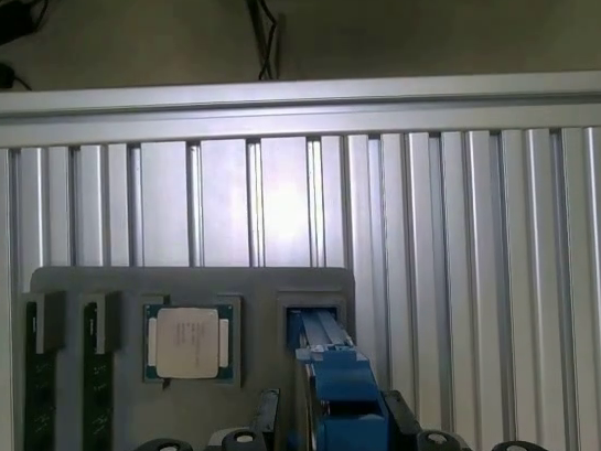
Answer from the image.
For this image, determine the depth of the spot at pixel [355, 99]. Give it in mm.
286
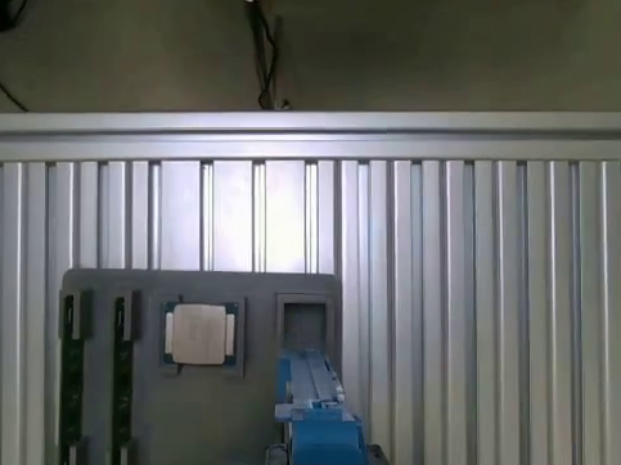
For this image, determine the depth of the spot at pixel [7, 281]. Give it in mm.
364
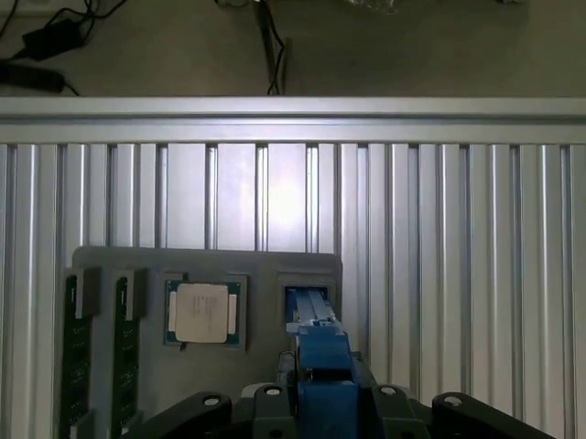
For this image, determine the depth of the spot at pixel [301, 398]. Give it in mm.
108
